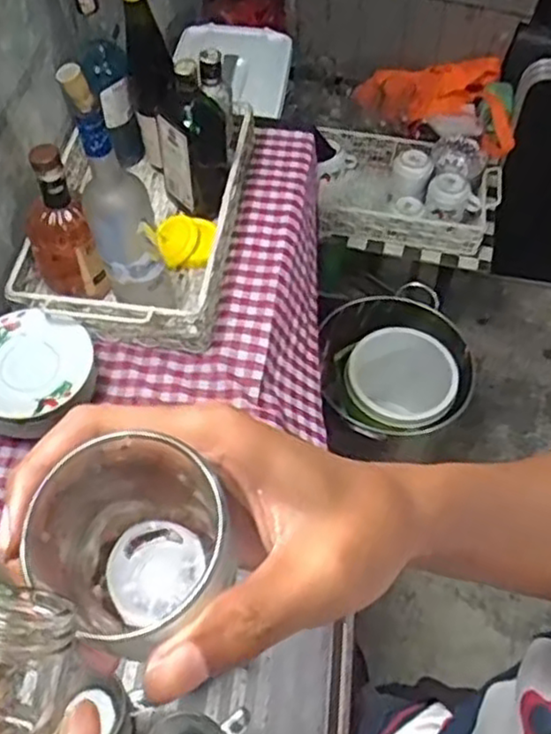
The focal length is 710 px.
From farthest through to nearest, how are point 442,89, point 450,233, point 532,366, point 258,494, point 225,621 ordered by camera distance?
point 532,366, point 442,89, point 450,233, point 258,494, point 225,621

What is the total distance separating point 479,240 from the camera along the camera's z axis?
58.60 inches

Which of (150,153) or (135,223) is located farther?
(150,153)

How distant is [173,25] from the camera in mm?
1648

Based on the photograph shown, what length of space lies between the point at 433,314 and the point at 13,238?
0.97m

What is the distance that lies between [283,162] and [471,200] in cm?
54.8

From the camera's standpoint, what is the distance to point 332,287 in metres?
1.84

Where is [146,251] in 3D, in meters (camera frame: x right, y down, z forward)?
(-0.154, -0.138, 0.826)

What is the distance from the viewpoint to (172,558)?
235 millimetres

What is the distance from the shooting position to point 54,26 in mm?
955

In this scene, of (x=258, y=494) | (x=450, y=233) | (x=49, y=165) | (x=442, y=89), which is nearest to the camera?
(x=258, y=494)

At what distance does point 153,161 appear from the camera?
1.06 metres

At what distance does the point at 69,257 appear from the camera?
872 mm

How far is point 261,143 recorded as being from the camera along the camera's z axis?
43.81 inches

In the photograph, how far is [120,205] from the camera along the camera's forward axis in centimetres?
76.2

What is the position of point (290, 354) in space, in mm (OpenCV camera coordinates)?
(21, -18, 972)

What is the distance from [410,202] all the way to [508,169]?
0.31m

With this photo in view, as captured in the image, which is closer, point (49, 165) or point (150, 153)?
point (49, 165)

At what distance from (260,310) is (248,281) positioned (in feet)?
0.16

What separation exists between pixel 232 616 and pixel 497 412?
5.412 feet

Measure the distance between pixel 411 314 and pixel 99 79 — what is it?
0.89 meters

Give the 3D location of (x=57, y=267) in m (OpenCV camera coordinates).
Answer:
(-0.280, -0.128, 0.888)

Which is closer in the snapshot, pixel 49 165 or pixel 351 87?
pixel 49 165
